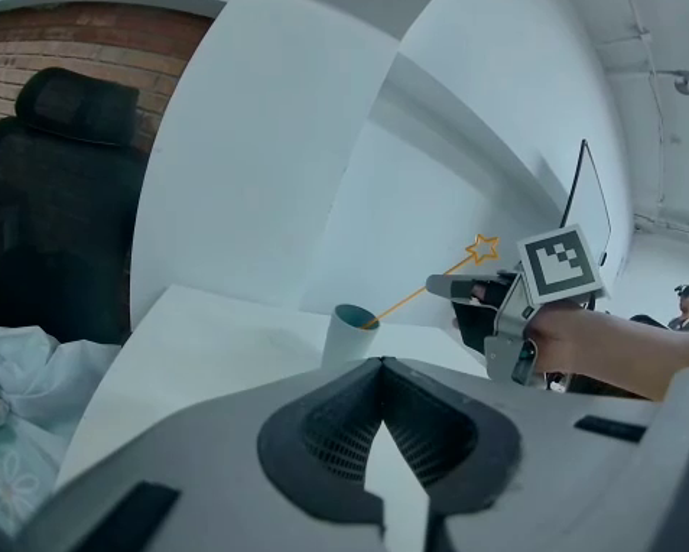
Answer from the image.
camera distance point (x=354, y=288) minus point (x=298, y=208): 32.4 centimeters.
depth of point (x=392, y=120): 58.4 centimeters.
point (x=343, y=158) z-depth: 43.6 centimeters.
point (x=330, y=273) z-depth: 73.2 centimeters.
point (x=205, y=172) camera range: 37.9 centimeters.
distance between point (x=392, y=120) and point (x=410, y=123): 7.1 centimeters.
